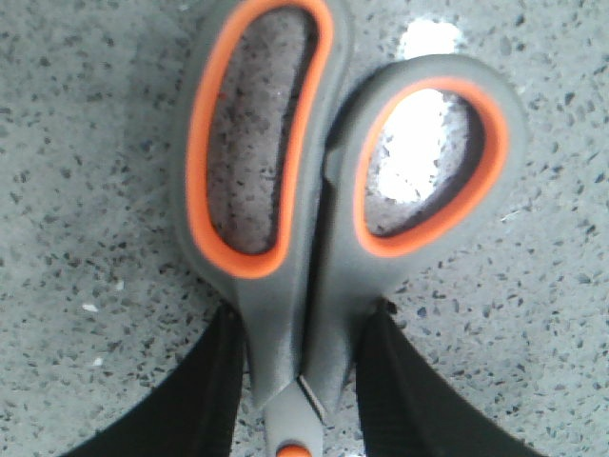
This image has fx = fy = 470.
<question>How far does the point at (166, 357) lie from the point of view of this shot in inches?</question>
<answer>approx. 5.0 in</answer>
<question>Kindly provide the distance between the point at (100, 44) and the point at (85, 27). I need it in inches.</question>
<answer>approx. 0.2 in</answer>
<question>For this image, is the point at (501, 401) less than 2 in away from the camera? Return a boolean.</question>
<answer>false</answer>
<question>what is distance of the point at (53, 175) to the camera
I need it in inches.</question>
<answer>approx. 4.6 in</answer>
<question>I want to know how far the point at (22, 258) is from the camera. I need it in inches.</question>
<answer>approx. 4.8 in</answer>
